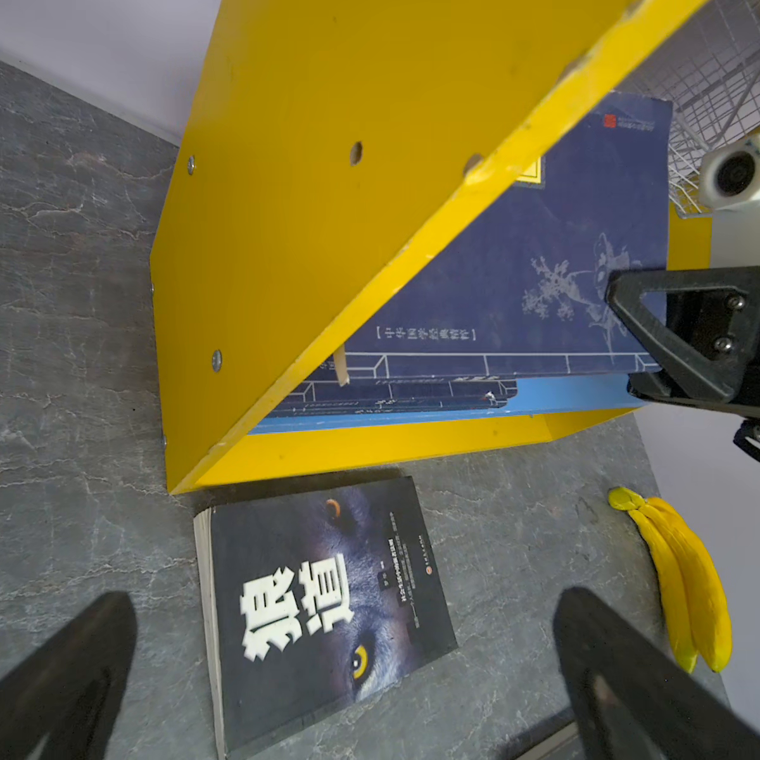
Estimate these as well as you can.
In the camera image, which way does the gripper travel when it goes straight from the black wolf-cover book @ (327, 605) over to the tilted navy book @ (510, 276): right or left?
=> right
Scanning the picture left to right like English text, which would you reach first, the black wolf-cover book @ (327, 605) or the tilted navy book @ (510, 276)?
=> the black wolf-cover book
